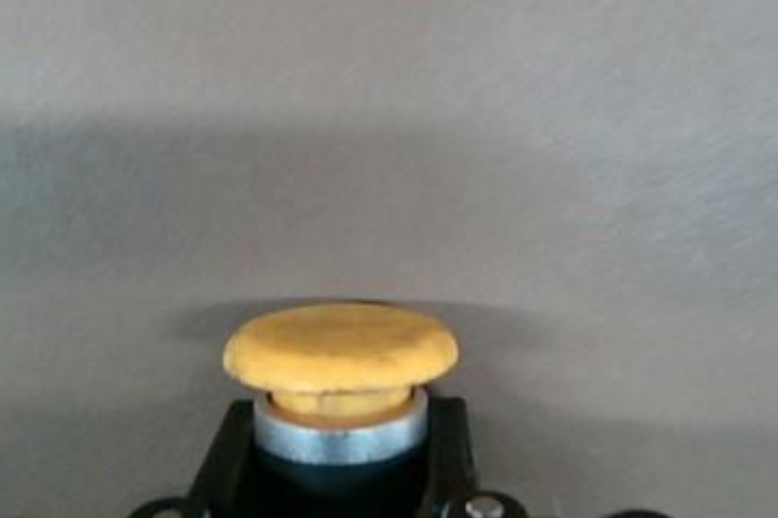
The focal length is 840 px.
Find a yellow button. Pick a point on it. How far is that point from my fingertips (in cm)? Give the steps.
Where the fingertips would meet: at (346, 445), depth ≈ 16.4 cm
Yellow button: at (336, 363), depth ≈ 13.7 cm
Ahead = object depth - fingertip depth = 13.7 - 16.4 = -2.7 cm
Right of the fingertips ≈ 0.0 cm
Down from the fingertips ≈ -2.3 cm
Total distance = √(ahead² + right² + down²) = √((-2.7)² + 0.0² + (-2.3)²) = 3.5 cm
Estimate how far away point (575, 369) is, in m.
0.165
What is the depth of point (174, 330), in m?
0.168
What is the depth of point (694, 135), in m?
0.167
